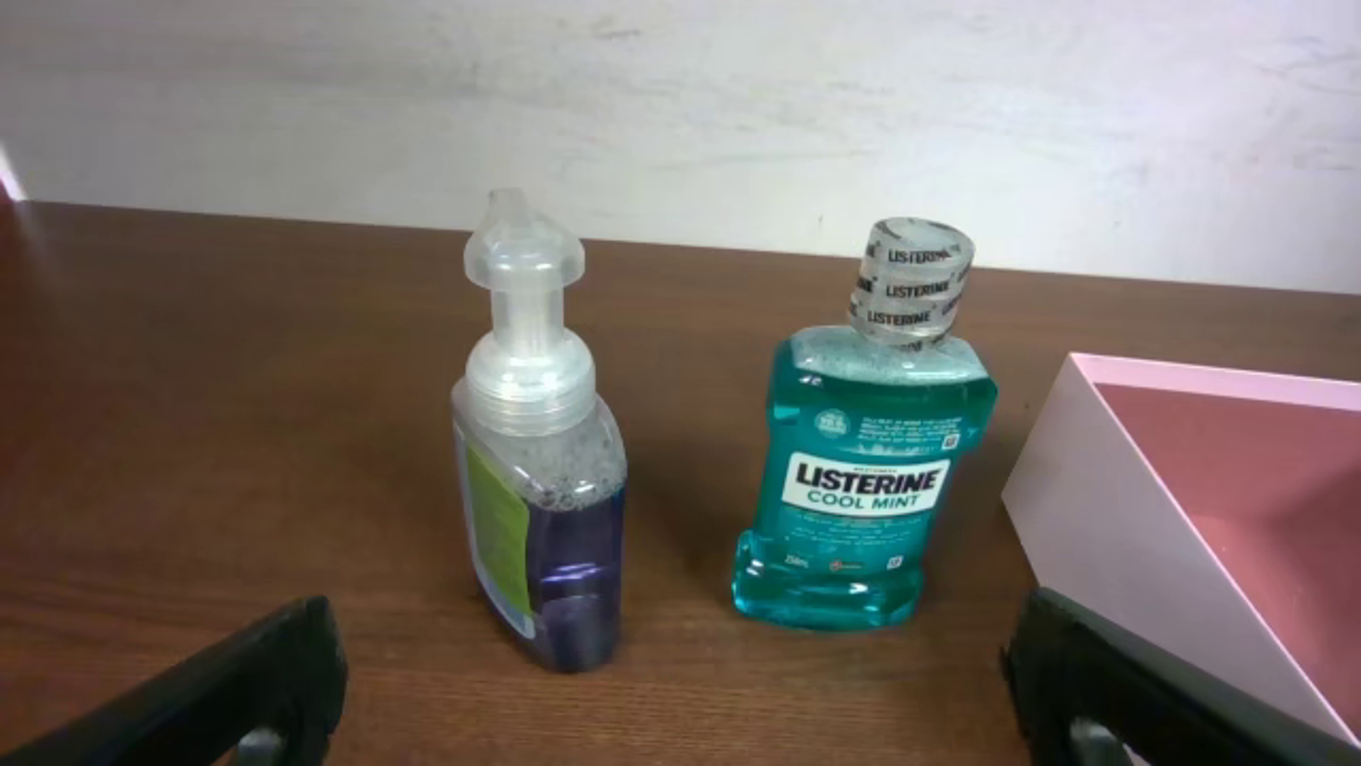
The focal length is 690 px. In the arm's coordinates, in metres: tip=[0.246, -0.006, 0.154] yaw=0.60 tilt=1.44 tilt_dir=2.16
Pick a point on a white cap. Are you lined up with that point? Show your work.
White cap: pixel (532, 369)
Where the gripper would land if it went straight down: below the picture
Gap right in the picture ≈ -0.043 m
Gap up in the picture ≈ 0.118 m
Picture right, in the arm's axes = (cos(yaw), sin(yaw)) = (cos(0.60), sin(0.60)) = (0.825, 0.565)
Picture up, in the arm's axes = (-sin(yaw), cos(yaw)) = (-0.565, 0.825)
Move = gap right * picture right + gap up * picture up = -0.043 * (0.825, 0.565) + 0.118 * (-0.565, 0.825) = (-0.102, 0.073) m
New position = tip + move = (0.246, -0.006) + (-0.102, 0.073) = (0.144, 0.067) m
Length of the move = sqrt((-0.102)^2 + 0.073^2) = 0.125 m
Lined up (within 0.02 m)? 0.125 >= 0.02, so no
